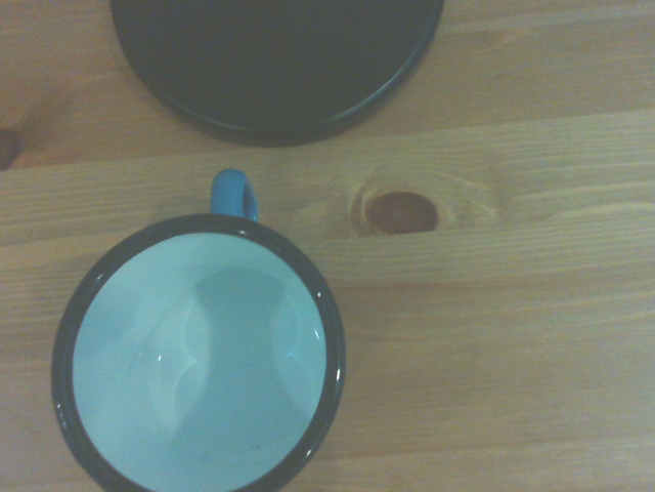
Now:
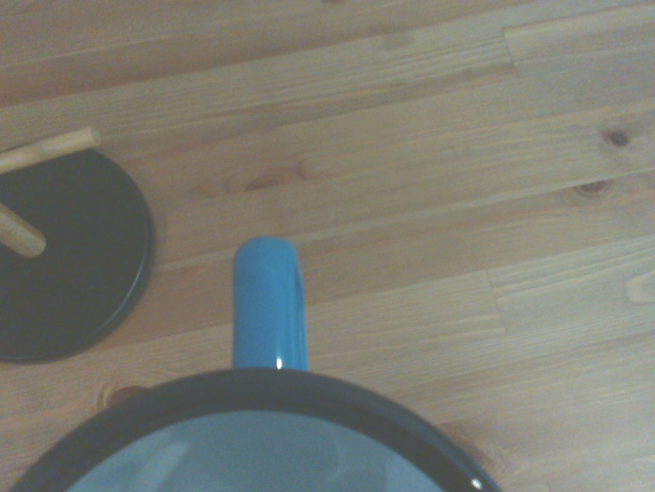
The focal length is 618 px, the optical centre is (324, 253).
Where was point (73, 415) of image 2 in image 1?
[318, 222]
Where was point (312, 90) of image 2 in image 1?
out of view
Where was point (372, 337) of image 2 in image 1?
out of view
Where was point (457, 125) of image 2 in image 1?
out of view
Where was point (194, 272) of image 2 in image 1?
[499, 40]
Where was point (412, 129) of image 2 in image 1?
out of view
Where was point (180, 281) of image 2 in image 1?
[477, 51]
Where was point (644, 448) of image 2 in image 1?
out of view
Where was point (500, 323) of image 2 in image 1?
out of view
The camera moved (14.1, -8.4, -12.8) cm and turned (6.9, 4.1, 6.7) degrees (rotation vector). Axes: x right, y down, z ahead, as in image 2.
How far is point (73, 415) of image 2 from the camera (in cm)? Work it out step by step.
Match in image 1: (318, 222)
Lens distortion: small
Corrected for the turn = (318, 222) rotated by (-6.9, -4.1, -6.7) degrees = (274, 300)
Parallax in x = 274 - 73 = 201 px
Pixels from centre = 274 - 324 = -50 px
Depth = (focal length * move right - pixels from centre * move ahead) / parallax = (618 * 14.1 - (-50) * (-12.8)) / 201 = (8713.8 - 640) / 201 = 8073.8 / 201 = 40.2 cm
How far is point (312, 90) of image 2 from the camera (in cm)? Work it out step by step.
Match in image 1: out of view, so can't triangulate
Depth by eye ≈ 47.4 cm
